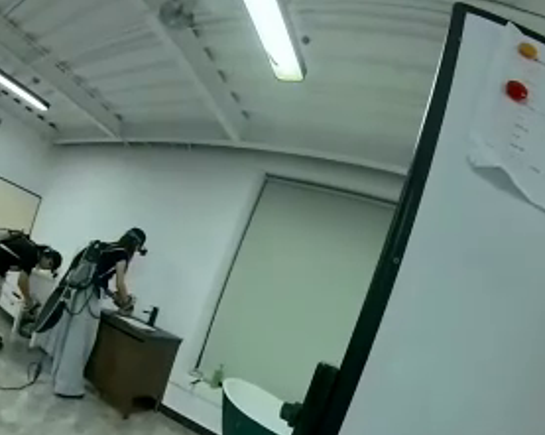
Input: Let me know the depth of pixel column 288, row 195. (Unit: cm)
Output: 296.8 cm
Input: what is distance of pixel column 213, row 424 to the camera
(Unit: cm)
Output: 213.6 cm
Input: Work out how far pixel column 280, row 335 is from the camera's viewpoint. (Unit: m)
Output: 2.386 m
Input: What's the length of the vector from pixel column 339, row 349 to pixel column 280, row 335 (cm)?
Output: 52.6 cm
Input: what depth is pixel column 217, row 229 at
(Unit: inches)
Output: 117.0 in
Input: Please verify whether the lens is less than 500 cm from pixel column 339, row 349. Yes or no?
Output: yes
